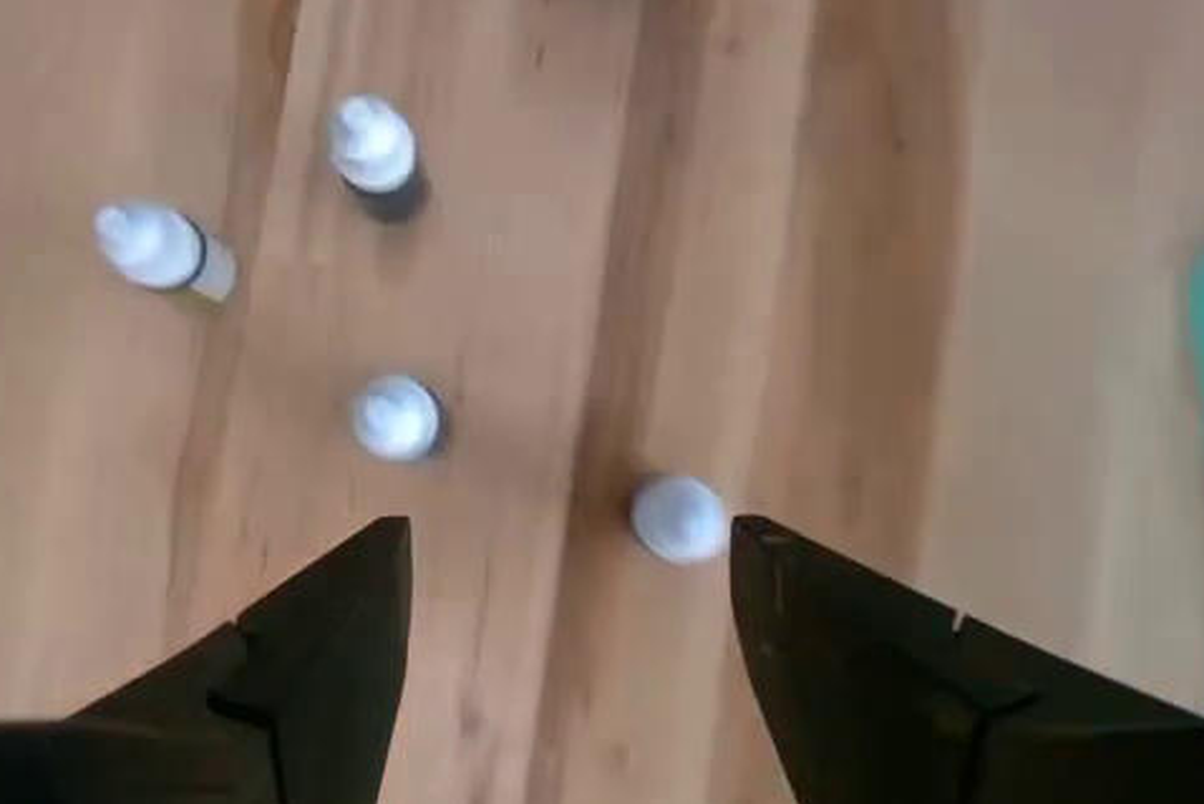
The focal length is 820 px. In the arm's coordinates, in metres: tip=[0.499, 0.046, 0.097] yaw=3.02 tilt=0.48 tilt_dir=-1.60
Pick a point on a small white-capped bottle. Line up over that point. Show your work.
Small white-capped bottle: pixel (162, 253)
Spot straight below the gripper: (559, 529)
Offset right in the picture: about -0.084 m
Offset up in the picture: about 0.058 m
Picture right, in the arm's axes = (cos(yaw), sin(yaw)) = (cos(3.02), sin(3.02)) = (-0.993, 0.121)
Picture up, in the arm's axes = (-sin(yaw), cos(yaw)) = (-0.121, -0.993)
Move = offset right * picture right + offset up * picture up = -0.084 * (-0.993, 0.121) + 0.058 * (-0.121, -0.993) = (0.076, -0.068) m
New position = tip + move = (0.499, 0.046) + (0.076, -0.068) = (0.575, -0.022) m
Distance to move = sqrt(0.076^2 + (-0.068)^2) = 0.102 m
Already lined up (within 0.02 m)? 0.102 >= 0.02, so no
